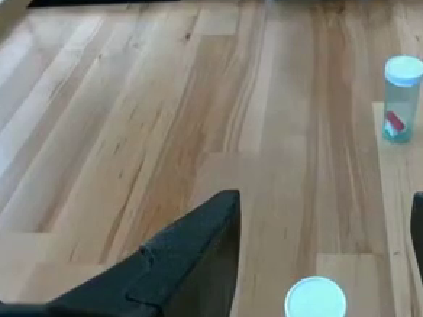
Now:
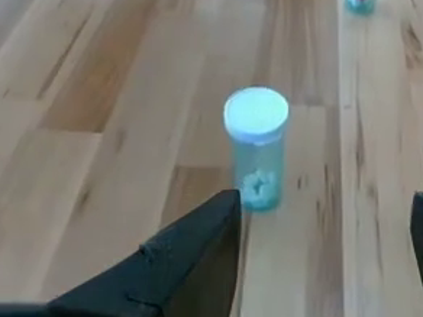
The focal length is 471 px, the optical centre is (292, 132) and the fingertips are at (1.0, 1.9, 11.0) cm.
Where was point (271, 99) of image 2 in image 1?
[326, 288]
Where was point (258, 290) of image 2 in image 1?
out of view
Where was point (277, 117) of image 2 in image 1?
[335, 313]
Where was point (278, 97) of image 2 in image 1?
[332, 285]
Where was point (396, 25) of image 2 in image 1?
out of view
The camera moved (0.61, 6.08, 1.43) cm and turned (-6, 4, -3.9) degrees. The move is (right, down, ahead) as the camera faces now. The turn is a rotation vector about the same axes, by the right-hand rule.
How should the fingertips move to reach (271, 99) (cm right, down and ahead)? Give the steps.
Same point in image 1: (326, 288)
Lens distortion: small
With the camera's turn undone = (326, 288) rotated by (6, -4, 3.9) degrees = (284, 235)
Shift in y = 235 - 99 = 136 px
Pixels from centre = 235 - 132 = 103 px
Depth = (focal length * move down - pixels from centre * move ahead) / shift = (471 * 6.08 - 103 * 1.43) / 136 = (2863.68 - 147.29) / 136 = 2716.39 / 136 = 20.0 cm
Right of the camera = (x - centre x) * depth / focal length = (271 - 292) * 20.0 / 471 = -0.9 cm
Down from the camera = (y - centre y) * depth / focal length = (99 - 132) * 20.0 / 471 = -1.4 cm
From the fingertips = (right, down, depth) - fingertips = (-0.9, -1.4, 20.0) - (1.0, 1.9, 11.0) = (-1.9, -3.3, 9.0) cm
Would the fingertips close on that exact spot? no
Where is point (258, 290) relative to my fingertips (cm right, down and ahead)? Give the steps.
Same point in image 1: out of view, so can't triangulate
Estimated depth: about 20.5 cm
Right of the camera = (x - centre x) * depth / focal length = (258 - 292) * 20.5 / 471 = -1.5 cm
Down from the camera = (y - centre y) * depth / focal length = (290 - 132) * 20.5 / 471 = 6.9 cm
From the fingertips = (right, down, depth) - fingertips = (-1.5, 6.9, 20.5) - (1.0, 1.9, 11.0) = (-2.5, 5.0, 9.5) cm
Would the fingertips close on that exact spot? no
